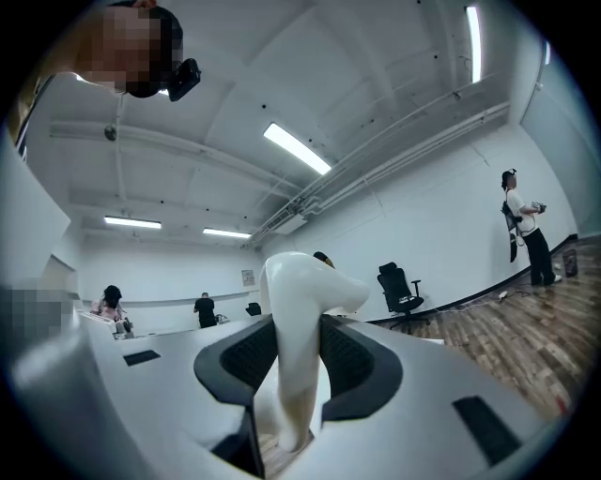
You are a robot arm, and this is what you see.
[request] Is the gap between the camera and the spot at pixel x=287, y=192 smaller than 6 m? Format: JSON
[reply] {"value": true}
[request] how far apart the spot at pixel x=208, y=231 and the spot at pixel x=409, y=255
Measure in meters. Roughly is fine. Format: JSON
[reply] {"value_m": 4.3}
[request] How far is the spot at pixel x=346, y=238 from me, looking through this camera? Measure in meters. Roughly is fine. Format: JSON
[reply] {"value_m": 3.3}
[request] How far off is the spot at pixel x=356, y=228 from whoever took this picture? Measure in meters. Roughly is fine. Format: JSON
[reply] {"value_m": 3.1}
[request] The spot at pixel x=409, y=255 nearer to the lens than the spot at pixel x=238, y=191? Format: JSON
[reply] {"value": true}
[request] I'd like the distance from the camera to the spot at pixel x=208, y=231. Measure in meters. Roughly is fine. Format: JSON
[reply] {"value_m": 2.9}
[request] Could you tell me how far apart the spot at pixel x=346, y=238 and the spot at pixel x=287, y=192 really are? Measure in meters. Roughly is fine. Format: JSON
[reply] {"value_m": 1.8}
[request] Looking at this photo, what's the depth of the spot at pixel x=229, y=172? Measure in meters. Roughly is fine. Format: JSON
[reply] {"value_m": 2.3}
